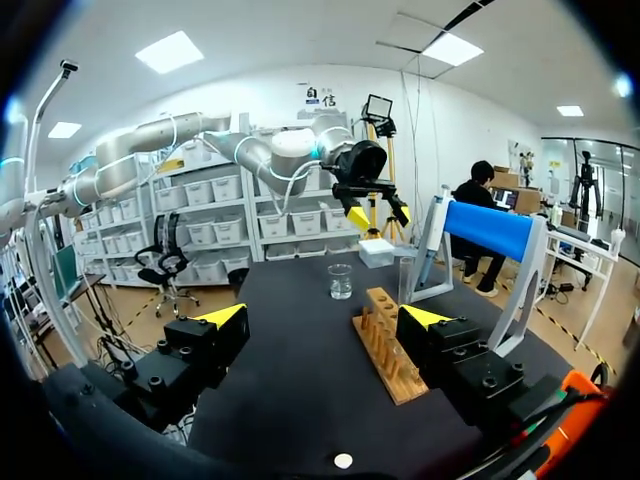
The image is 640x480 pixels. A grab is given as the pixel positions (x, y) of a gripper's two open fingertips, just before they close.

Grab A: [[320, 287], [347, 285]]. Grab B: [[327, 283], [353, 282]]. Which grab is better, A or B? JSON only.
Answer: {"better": "B", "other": "slips"}

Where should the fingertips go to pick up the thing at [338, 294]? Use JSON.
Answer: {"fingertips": [[327, 284], [353, 282]]}

